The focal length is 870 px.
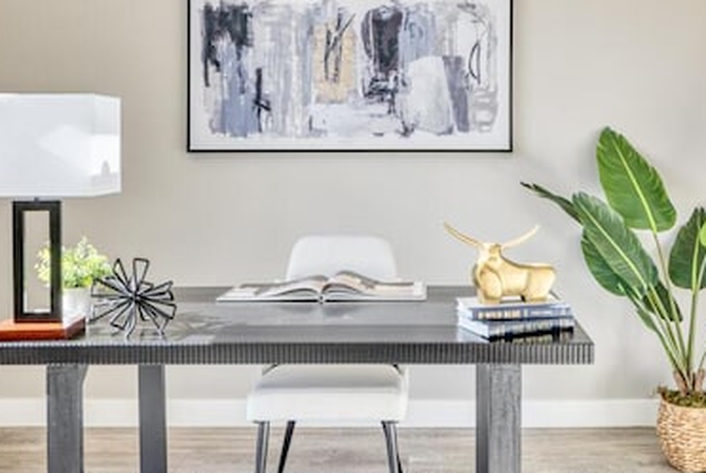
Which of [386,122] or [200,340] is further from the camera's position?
[386,122]

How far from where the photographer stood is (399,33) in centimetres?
360

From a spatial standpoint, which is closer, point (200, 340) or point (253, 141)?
point (200, 340)

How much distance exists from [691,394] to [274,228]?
1.81m

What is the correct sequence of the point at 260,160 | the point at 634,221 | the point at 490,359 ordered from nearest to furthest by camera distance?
1. the point at 490,359
2. the point at 634,221
3. the point at 260,160

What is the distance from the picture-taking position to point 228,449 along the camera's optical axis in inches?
138

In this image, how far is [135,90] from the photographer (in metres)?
3.76

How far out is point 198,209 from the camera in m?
3.77

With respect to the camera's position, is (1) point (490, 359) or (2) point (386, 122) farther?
(2) point (386, 122)

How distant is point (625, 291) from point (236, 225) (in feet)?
5.37

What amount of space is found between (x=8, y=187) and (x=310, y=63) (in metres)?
1.86

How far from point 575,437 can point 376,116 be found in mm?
1559

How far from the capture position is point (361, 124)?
3.64 m

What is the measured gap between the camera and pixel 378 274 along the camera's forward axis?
295 cm

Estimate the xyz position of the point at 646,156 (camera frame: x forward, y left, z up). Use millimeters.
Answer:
(3562, -1238, 336)

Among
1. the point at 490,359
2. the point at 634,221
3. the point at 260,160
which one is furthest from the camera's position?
the point at 260,160

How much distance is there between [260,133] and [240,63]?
30 centimetres

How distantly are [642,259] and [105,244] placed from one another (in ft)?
7.32

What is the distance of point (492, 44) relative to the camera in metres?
3.57

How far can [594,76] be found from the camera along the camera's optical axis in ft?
11.7

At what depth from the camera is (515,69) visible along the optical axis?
3587mm

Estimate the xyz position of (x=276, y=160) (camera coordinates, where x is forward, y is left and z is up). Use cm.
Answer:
(371, 32, 32)

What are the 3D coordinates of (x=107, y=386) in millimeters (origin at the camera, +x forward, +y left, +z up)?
(3873, 1042, -639)
